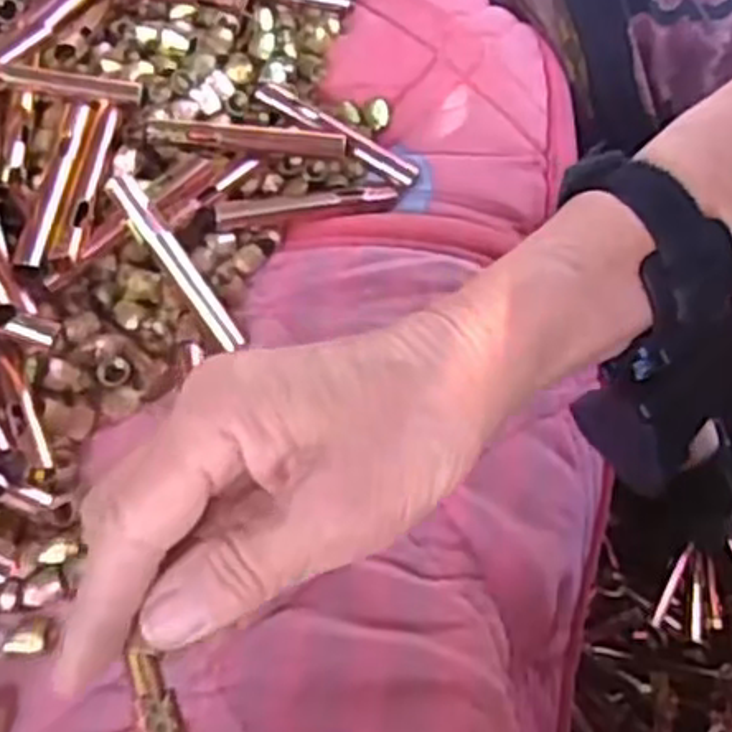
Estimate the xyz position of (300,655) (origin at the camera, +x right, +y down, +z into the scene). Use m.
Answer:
(-0.020, 0.095, 0.353)

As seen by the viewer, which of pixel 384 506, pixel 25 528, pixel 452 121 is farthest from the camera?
pixel 452 121

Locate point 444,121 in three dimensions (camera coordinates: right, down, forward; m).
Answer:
(0.038, -0.118, 0.469)

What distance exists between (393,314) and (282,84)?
0.129 metres

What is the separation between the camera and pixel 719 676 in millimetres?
682

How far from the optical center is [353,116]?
47.6 cm

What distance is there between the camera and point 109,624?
270 millimetres

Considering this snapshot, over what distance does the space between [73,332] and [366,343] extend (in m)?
0.180

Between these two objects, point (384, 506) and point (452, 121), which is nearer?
point (384, 506)

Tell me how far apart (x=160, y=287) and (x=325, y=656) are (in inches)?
6.43

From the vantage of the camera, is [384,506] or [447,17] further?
[447,17]

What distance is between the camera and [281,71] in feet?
1.508

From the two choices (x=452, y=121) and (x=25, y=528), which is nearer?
(x=25, y=528)

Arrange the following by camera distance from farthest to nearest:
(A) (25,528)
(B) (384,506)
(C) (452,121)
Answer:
(C) (452,121), (A) (25,528), (B) (384,506)

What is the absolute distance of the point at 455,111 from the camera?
1.542ft

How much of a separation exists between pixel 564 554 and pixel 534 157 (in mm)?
182

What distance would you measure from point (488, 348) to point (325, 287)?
15.0 centimetres

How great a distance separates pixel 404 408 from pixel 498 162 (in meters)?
0.223

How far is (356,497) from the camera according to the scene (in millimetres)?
261

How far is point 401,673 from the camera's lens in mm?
344

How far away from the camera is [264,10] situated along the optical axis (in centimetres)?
47.3

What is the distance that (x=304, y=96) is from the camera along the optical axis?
0.475 metres

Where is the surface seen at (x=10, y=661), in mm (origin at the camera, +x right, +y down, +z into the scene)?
(-119, 98, 369)
